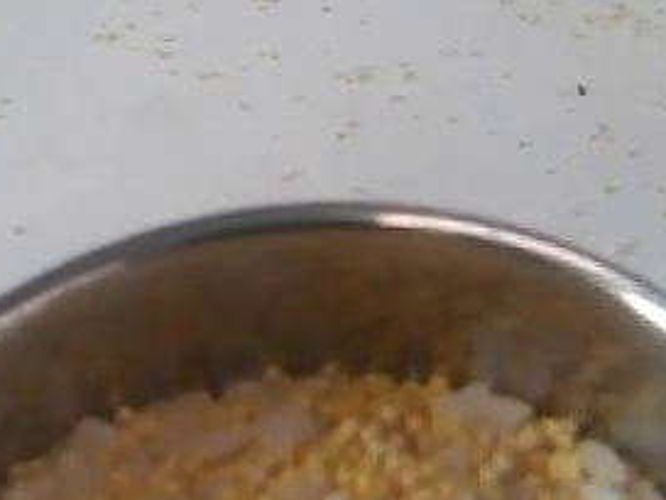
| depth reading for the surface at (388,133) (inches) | 9.0 |
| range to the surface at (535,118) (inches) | 9.2 |
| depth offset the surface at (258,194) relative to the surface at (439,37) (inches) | -1.6 |
